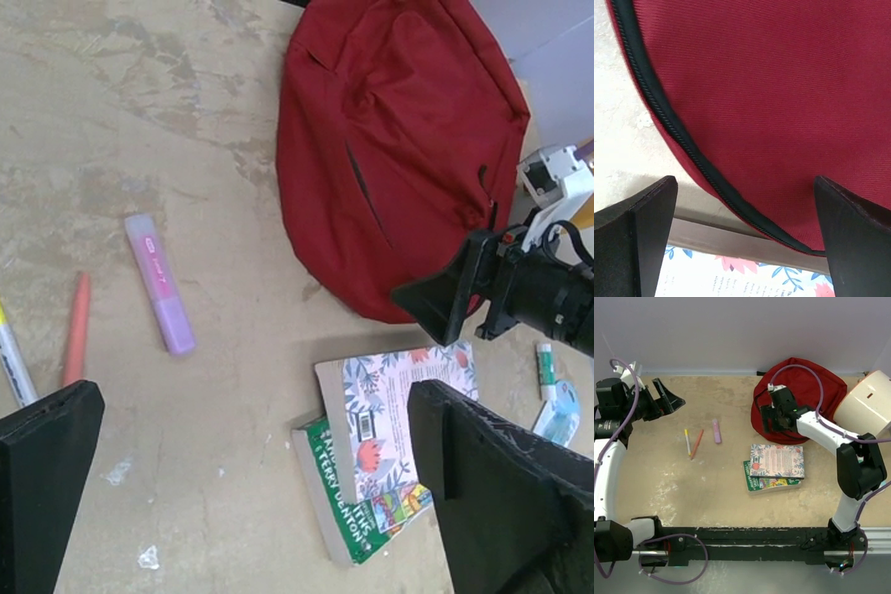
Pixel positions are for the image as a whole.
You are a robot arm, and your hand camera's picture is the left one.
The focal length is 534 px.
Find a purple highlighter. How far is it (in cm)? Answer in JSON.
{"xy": [160, 301], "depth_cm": 42.6}
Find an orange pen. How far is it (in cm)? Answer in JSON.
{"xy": [77, 329], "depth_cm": 39.4}
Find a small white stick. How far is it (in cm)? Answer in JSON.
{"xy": [545, 369], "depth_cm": 75.9}
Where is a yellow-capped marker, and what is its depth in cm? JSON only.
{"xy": [5, 341], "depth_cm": 36.0}
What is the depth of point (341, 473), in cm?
48.3
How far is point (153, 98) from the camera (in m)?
0.472
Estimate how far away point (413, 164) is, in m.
0.612
